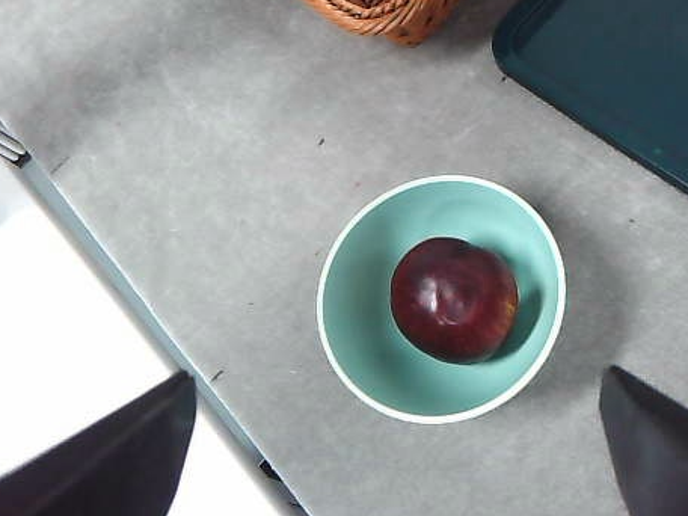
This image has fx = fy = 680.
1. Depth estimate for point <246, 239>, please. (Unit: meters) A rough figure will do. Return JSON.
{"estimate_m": 0.44}
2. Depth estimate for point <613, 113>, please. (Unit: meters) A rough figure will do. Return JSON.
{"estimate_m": 0.37}
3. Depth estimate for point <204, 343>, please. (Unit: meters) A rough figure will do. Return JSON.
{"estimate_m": 0.42}
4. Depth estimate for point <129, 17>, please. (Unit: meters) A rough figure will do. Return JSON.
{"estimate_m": 0.55}
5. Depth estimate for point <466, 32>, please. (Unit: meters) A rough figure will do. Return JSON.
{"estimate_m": 0.42}
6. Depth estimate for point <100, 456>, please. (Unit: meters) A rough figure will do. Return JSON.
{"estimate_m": 0.09}
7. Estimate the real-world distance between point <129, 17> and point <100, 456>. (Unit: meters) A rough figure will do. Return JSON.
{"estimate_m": 0.53}
